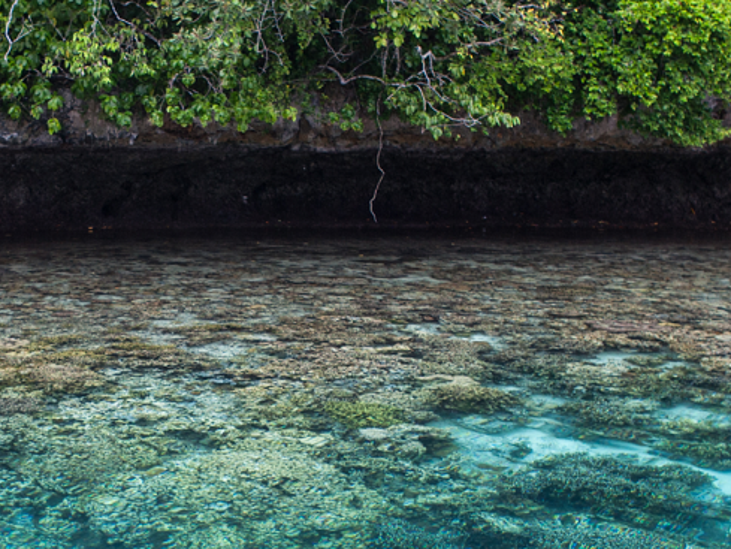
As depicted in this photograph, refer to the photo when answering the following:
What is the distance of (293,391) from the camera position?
14.7ft

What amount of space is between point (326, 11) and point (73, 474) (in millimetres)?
6754

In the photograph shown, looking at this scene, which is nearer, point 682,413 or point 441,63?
point 682,413

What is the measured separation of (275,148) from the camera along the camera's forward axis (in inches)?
428

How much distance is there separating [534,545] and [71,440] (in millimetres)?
1474

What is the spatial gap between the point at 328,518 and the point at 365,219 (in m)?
9.97

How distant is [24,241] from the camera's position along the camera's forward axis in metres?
10.6

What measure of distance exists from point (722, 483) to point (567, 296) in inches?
152

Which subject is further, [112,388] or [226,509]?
[112,388]

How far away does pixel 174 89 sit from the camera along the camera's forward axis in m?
8.95

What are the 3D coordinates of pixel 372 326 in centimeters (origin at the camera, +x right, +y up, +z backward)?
(3, -26, -604)

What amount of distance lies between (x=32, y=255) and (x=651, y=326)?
201 inches

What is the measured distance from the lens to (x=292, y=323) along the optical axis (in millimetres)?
6087

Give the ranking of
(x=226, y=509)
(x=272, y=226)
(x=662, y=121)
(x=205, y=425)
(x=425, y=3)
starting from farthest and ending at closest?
1. (x=272, y=226)
2. (x=662, y=121)
3. (x=425, y=3)
4. (x=205, y=425)
5. (x=226, y=509)

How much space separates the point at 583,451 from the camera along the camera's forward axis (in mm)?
3783

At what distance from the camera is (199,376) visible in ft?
15.4

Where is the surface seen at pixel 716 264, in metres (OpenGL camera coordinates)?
(2.53, 0.08, -9.41)

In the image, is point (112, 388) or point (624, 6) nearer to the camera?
point (112, 388)

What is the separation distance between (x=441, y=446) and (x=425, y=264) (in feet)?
17.6

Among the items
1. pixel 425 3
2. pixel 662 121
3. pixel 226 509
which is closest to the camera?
pixel 226 509

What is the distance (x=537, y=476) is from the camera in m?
3.50

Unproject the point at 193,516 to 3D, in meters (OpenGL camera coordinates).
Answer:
(-0.43, -0.61, -3.02)

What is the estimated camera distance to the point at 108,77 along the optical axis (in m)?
8.16
